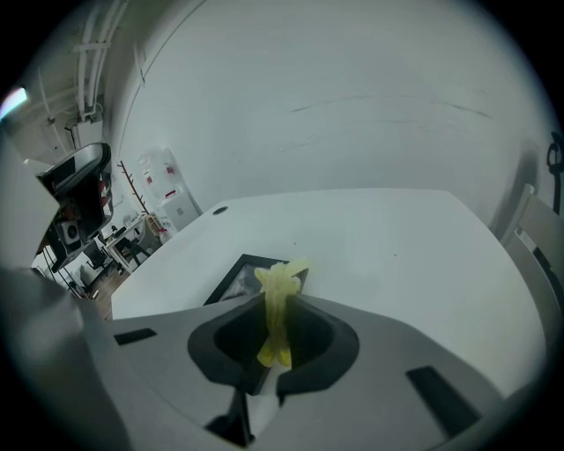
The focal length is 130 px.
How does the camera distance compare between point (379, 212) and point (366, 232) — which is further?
point (379, 212)

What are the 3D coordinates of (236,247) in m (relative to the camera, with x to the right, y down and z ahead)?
(-0.093, 0.045, 0.277)

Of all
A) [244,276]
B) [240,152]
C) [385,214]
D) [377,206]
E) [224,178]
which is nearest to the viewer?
[244,276]

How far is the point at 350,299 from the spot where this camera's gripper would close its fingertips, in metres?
0.10

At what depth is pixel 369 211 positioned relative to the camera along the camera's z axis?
10.03 inches

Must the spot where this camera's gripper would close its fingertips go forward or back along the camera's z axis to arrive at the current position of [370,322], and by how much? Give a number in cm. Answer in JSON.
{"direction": "back", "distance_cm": 4.6}

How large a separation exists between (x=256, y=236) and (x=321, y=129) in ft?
1.77

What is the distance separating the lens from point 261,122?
0.56 metres

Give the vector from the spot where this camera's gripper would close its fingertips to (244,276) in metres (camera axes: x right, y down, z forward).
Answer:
(-0.046, 0.022, 0.082)

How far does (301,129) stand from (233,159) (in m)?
0.45

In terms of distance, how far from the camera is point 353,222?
0.792ft

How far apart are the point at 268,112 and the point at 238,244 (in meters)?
0.63

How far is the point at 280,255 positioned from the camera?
0.22m

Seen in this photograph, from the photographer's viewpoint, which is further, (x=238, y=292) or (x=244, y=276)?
(x=244, y=276)

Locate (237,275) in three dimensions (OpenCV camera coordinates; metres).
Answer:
(-0.065, 0.076, 0.193)

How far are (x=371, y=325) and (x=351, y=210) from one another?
0.26 metres

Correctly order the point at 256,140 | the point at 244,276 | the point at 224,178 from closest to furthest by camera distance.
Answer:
the point at 244,276, the point at 256,140, the point at 224,178

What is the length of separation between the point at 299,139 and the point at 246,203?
1.269 ft

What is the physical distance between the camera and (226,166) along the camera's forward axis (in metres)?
0.80

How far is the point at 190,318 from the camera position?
63mm

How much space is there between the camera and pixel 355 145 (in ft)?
1.55

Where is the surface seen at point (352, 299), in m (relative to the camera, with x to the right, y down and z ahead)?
(0.084, 0.084, 0.130)

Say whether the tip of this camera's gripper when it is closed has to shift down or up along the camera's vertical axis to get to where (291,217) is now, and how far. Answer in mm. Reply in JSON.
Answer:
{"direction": "up", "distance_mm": 75}

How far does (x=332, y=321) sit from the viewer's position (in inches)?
2.52

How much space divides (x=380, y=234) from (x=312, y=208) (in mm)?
171

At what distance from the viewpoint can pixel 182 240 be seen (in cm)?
38.0

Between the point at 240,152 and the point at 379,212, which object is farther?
the point at 240,152
